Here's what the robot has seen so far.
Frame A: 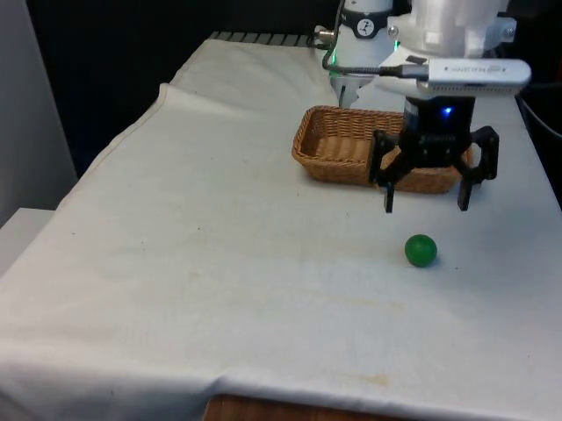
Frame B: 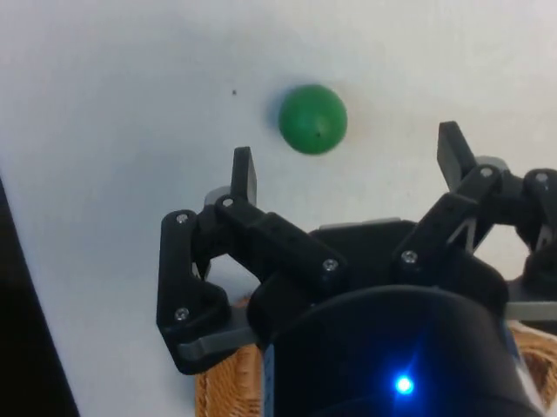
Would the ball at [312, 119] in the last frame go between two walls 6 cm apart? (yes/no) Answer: Yes.
